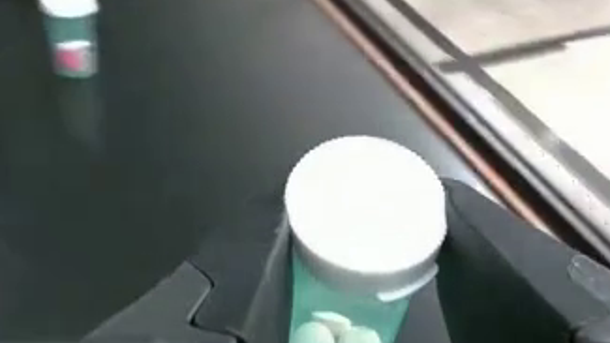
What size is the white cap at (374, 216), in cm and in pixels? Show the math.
Real size ≈ 2.4 cm
Edge pixels: (288, 216), (443, 216)
Size in the image = 443 − 288 = 155 px
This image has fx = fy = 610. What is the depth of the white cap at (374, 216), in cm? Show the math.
Depth = focal length × real size ÷ size in the image = 610 × 2.4 ÷ 155 = 9.4 cm
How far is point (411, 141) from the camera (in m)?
0.457
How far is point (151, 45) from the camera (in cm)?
50.7
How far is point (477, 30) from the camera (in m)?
2.253
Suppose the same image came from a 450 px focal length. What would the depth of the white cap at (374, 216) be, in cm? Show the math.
Depth = focal length × real size ÷ size in the image = 450 × 2.4 ÷ 155 = 7.0 cm
